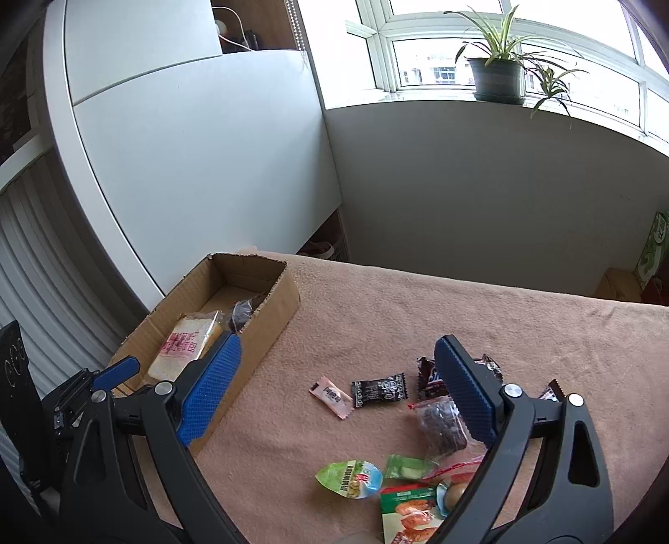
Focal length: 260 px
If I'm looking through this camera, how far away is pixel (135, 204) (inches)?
11.5in
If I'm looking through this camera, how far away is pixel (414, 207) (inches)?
29.0in
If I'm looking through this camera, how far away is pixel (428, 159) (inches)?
24.6in
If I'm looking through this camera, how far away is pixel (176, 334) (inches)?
10.8in
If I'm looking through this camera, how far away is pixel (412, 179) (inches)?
27.0in
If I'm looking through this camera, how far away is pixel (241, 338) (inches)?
9.1in
